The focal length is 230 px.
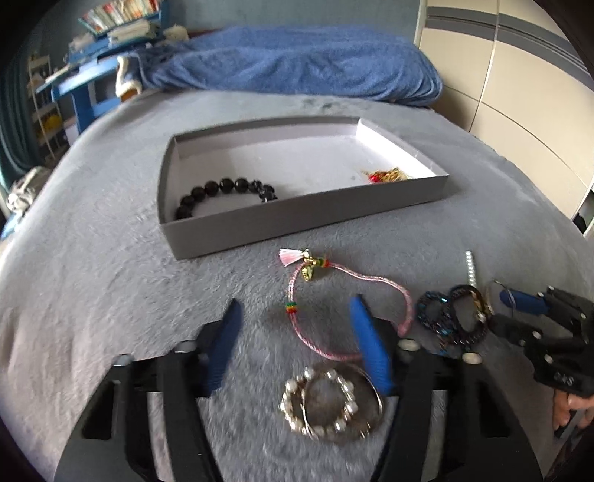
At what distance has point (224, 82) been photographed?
2.143ft

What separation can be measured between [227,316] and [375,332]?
2.57 inches

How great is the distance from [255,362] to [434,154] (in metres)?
0.463

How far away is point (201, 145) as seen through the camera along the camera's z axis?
0.853ft

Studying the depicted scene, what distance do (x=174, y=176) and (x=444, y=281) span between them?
27.4 centimetres

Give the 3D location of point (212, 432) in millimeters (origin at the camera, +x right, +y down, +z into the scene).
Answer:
(-42, 94, 79)

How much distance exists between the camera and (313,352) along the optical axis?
118 mm

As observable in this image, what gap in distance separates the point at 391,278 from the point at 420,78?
3.193ft

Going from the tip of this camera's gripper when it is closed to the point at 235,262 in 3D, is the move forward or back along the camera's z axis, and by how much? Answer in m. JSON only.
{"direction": "forward", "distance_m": 0.025}

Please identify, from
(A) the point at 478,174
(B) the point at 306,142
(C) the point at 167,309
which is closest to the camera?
(C) the point at 167,309

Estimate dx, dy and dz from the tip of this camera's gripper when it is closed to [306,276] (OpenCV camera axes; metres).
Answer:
(0.006, -0.014, 0.018)

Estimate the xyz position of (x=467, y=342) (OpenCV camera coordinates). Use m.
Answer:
(0.118, 0.068, 0.115)

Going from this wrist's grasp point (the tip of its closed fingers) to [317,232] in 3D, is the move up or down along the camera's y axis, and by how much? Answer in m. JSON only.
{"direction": "up", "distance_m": 0.045}

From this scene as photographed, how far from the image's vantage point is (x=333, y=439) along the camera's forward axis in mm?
82

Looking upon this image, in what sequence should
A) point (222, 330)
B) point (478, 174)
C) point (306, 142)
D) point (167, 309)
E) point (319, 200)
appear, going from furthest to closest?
1. point (478, 174)
2. point (306, 142)
3. point (319, 200)
4. point (167, 309)
5. point (222, 330)

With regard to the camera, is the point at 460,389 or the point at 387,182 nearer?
the point at 460,389

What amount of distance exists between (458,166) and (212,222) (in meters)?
0.450

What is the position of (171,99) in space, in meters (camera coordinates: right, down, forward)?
(-0.413, -0.480, 0.553)

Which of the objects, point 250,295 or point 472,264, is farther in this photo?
point 472,264

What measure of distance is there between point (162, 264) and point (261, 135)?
22.2 centimetres

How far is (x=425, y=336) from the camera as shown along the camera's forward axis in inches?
4.93

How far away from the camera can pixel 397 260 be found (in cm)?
16.9

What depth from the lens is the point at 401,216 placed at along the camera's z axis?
0.208 meters

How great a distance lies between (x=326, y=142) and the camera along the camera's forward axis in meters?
0.310

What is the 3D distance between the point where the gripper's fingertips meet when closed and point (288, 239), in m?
0.059

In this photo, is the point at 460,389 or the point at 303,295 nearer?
the point at 460,389

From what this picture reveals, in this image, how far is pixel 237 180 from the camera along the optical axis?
20.5 centimetres
